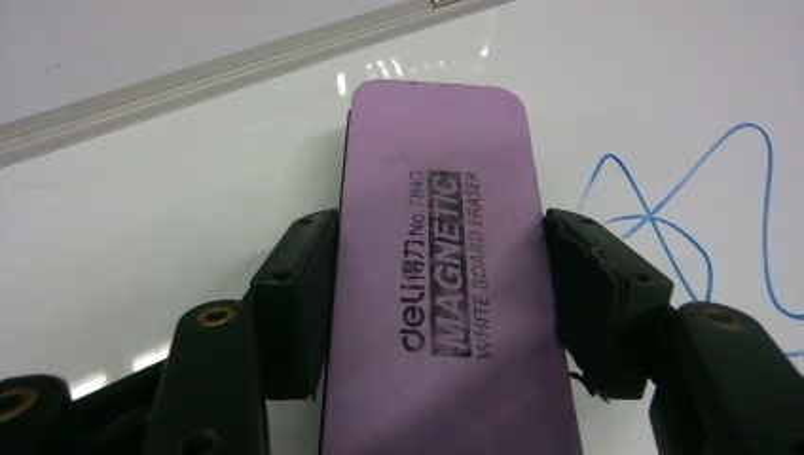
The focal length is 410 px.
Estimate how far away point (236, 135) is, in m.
0.14
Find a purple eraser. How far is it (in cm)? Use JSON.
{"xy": [448, 380], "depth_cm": 7.6}
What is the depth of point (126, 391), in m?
0.06
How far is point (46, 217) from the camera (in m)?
0.13
